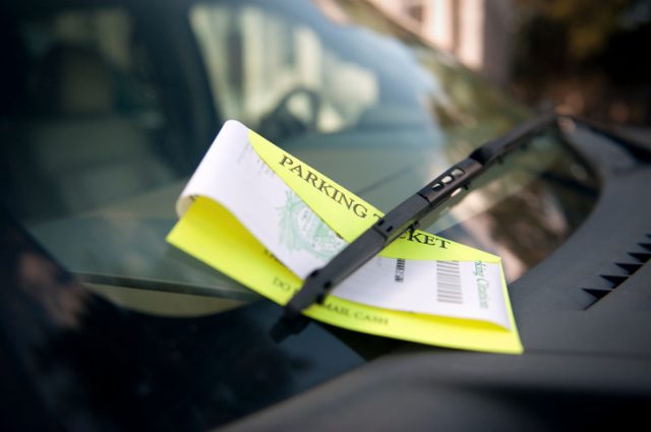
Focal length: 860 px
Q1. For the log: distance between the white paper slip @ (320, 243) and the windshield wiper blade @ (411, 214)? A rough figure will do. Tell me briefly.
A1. About 0.05 m apart.

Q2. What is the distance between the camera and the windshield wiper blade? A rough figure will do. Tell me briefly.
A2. 0.44 m or so.

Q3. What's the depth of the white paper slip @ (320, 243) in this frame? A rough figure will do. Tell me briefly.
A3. Close to 0.43 m.

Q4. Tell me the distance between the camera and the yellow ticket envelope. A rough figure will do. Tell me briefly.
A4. Its depth is about 0.44 m.

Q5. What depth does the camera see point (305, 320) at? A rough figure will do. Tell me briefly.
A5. Maybe 0.40 m.

